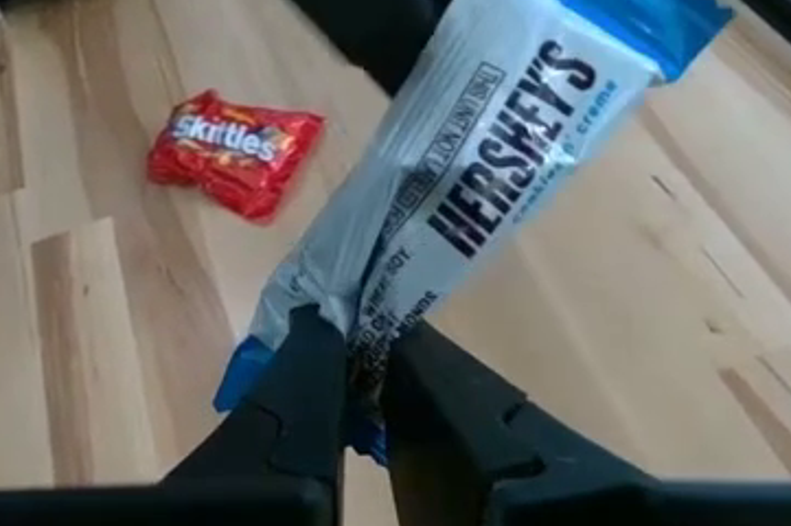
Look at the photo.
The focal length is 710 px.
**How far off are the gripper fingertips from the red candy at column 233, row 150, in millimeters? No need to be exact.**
Around 266 millimeters to the red candy at column 233, row 150.

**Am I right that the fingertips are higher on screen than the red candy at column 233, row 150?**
No.

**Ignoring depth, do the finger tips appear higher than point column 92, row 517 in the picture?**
Yes.

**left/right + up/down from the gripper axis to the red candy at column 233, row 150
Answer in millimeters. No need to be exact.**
You'd move 49 millimeters left and 39 millimeters down.

